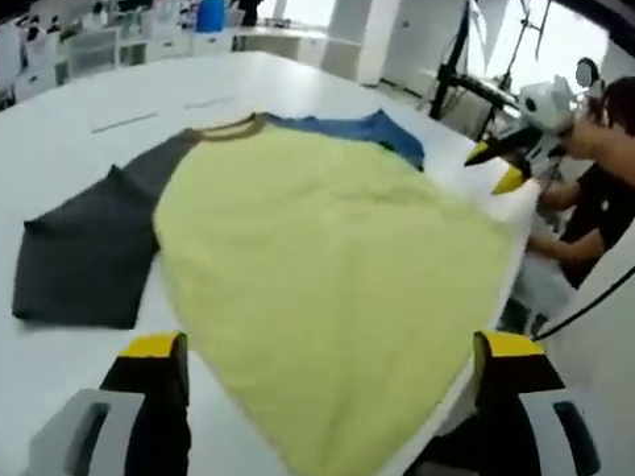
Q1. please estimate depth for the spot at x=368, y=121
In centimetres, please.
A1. 49.3 cm

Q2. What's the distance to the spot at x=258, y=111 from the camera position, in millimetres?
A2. 467 mm

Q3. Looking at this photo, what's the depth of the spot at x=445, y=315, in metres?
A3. 0.217 m

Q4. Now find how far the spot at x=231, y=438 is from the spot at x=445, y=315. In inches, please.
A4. 7.5 in

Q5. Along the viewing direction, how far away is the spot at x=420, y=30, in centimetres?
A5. 353.9 cm

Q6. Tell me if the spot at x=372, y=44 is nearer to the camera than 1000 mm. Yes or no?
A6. No

